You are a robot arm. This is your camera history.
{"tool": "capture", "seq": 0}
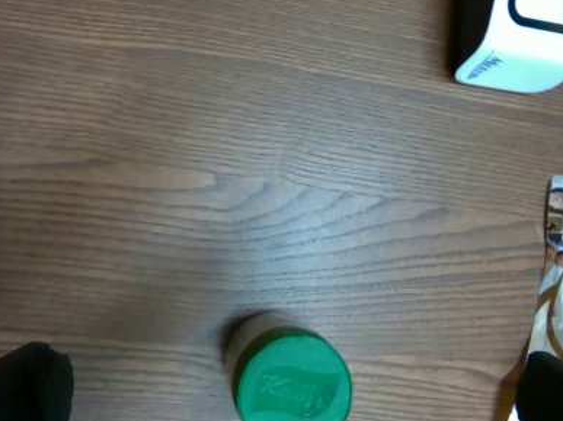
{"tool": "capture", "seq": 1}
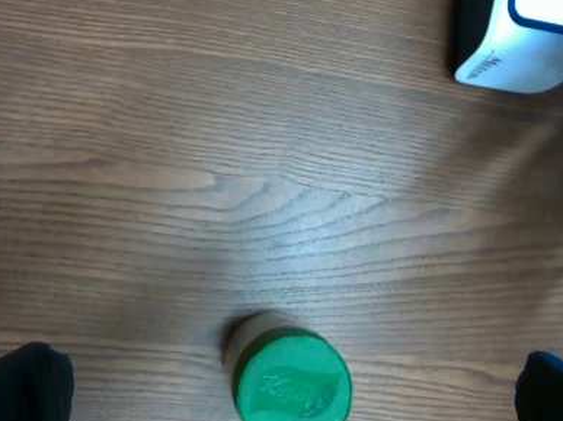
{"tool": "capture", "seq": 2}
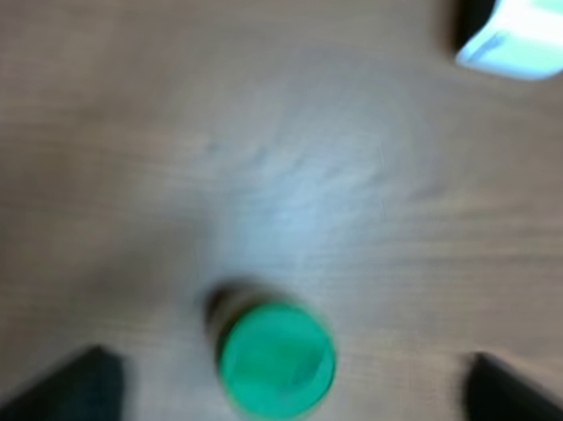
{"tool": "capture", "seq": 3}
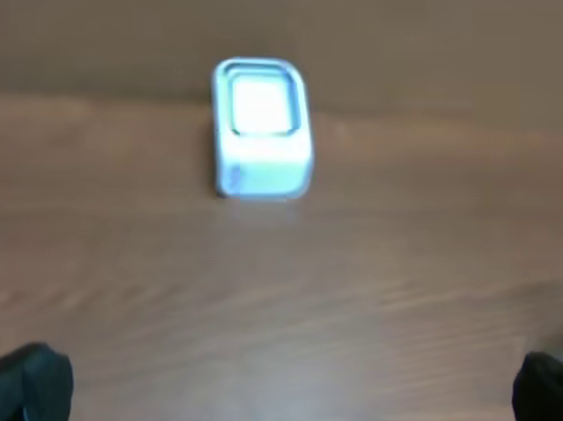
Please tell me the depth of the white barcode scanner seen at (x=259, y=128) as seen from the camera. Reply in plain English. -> The distance from the camera to the white barcode scanner seen at (x=259, y=128) is 464 mm.
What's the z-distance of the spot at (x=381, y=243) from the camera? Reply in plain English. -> The photo places the spot at (x=381, y=243) at a depth of 486 mm.
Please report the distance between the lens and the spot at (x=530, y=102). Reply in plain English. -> In this image, the depth of the spot at (x=530, y=102) is roughly 626 mm.
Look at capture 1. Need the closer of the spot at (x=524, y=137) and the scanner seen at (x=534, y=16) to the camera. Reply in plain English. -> Of the spot at (x=524, y=137) and the scanner seen at (x=534, y=16), the shallower in depth is the scanner seen at (x=534, y=16).
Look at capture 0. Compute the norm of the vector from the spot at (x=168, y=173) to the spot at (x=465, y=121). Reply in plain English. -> The actual distance between the spot at (x=168, y=173) and the spot at (x=465, y=121) is close to 243 mm.
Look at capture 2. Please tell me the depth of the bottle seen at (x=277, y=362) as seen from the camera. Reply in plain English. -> The depth of the bottle seen at (x=277, y=362) is 257 mm.
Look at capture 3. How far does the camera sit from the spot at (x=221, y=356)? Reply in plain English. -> The camera sees the spot at (x=221, y=356) at a depth of 384 mm.
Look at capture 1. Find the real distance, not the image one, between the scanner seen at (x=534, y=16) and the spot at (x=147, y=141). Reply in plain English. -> From the scanner seen at (x=534, y=16) to the spot at (x=147, y=141) it is 287 mm.
